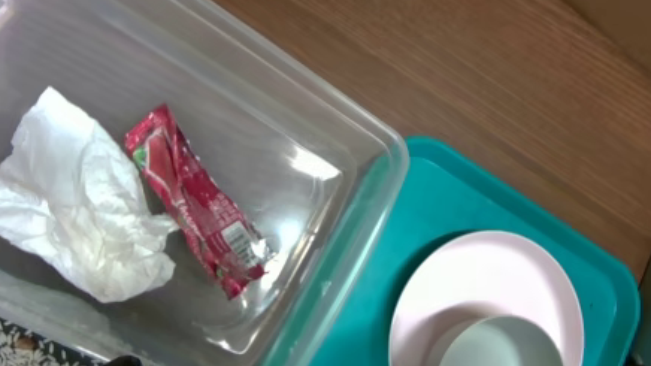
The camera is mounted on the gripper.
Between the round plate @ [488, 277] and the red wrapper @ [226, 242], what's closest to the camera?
Should be the red wrapper.
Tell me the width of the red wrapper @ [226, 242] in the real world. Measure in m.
The red wrapper @ [226, 242]: about 0.034 m.
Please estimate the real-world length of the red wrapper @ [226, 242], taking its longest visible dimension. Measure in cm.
It measures roughly 12.6 cm.
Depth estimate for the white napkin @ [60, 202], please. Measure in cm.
28.5 cm or so.
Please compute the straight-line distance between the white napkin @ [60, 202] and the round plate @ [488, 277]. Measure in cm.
My estimate is 31.9 cm.
